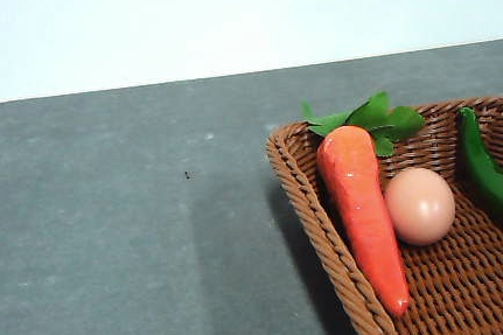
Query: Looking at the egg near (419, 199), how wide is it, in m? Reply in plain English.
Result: Measured across, the egg near (419, 199) comes to 0.042 m.
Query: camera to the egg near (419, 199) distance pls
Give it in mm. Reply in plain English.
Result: The camera is separated from the egg near (419, 199) by 325 mm.
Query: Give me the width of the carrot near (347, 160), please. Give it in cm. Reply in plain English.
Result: To grasp the carrot near (347, 160), the gripper must open about 2.8 cm.
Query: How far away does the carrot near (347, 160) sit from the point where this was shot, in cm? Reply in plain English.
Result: The distance from the camera to the carrot near (347, 160) is 34.0 cm.
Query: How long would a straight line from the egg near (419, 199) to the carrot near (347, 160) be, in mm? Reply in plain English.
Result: In the real scene, the egg near (419, 199) and the carrot near (347, 160) are separated by 52 mm, point to point.
